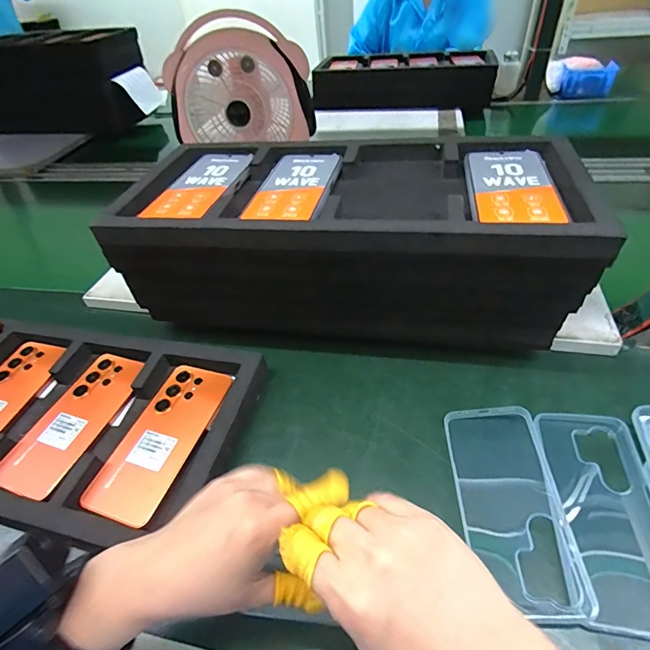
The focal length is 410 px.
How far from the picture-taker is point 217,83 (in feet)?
2.42

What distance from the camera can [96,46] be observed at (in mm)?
1095

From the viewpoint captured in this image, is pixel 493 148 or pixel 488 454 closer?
pixel 488 454

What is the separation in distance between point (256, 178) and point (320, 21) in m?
2.26

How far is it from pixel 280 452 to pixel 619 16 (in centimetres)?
233.7

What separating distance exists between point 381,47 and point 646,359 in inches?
55.66

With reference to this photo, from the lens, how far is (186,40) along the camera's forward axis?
674 millimetres

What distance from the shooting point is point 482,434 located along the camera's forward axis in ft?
1.31

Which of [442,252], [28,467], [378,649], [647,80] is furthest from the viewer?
[647,80]

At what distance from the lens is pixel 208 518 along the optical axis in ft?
0.85

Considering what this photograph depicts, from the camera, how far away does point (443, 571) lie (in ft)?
0.59

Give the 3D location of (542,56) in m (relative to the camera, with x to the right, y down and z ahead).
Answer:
(0.560, -0.690, 1.049)

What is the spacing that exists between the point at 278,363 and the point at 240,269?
13.1 centimetres

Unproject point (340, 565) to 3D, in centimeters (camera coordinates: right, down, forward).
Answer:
(0.7, 11.0, 18.6)

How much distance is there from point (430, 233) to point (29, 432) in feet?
1.51

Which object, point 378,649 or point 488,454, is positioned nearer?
point 378,649

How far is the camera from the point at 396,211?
0.41 metres

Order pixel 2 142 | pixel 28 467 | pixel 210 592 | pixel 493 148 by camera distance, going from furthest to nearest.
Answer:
pixel 2 142 > pixel 493 148 > pixel 28 467 > pixel 210 592

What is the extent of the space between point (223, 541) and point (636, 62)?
8.087 ft

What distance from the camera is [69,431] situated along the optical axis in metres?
0.44

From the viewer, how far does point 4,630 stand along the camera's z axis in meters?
0.21

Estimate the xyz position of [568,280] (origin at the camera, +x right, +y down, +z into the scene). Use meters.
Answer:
(0.215, -0.040, 0.360)

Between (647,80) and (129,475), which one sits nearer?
(129,475)
